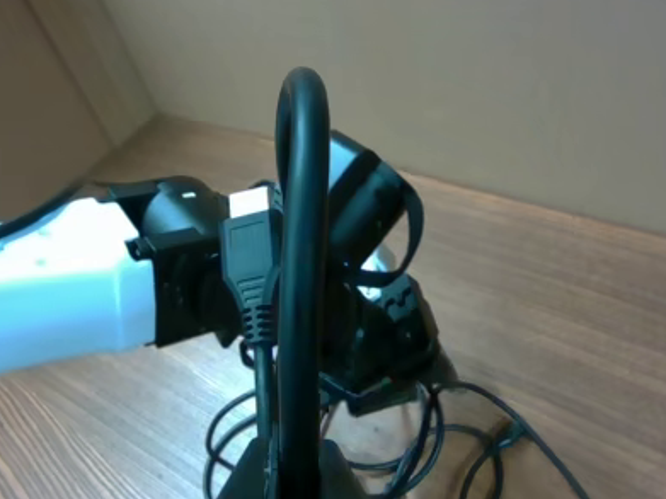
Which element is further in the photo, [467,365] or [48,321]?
[467,365]

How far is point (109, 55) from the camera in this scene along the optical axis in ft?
3.038

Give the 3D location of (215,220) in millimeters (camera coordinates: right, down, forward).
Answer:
(-58, -14, 266)

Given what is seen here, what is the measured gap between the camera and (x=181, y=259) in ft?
0.807

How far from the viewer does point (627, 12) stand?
0.464 metres

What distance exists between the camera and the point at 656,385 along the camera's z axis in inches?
19.29

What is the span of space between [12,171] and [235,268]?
76.6 cm

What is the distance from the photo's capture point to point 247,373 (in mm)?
588

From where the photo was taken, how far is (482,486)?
46.3cm

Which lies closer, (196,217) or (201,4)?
(196,217)

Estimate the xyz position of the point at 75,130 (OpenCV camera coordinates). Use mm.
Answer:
(-440, -204, 918)

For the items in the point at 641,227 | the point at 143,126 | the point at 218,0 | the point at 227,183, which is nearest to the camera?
the point at 641,227

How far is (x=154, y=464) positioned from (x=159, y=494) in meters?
0.033

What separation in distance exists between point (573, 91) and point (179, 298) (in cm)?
44.5

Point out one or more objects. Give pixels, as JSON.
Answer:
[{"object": "cable", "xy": [300, 213]}]

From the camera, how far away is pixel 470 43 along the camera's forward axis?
1.847ft

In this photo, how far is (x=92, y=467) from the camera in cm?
55.1

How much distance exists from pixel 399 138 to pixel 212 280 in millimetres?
507
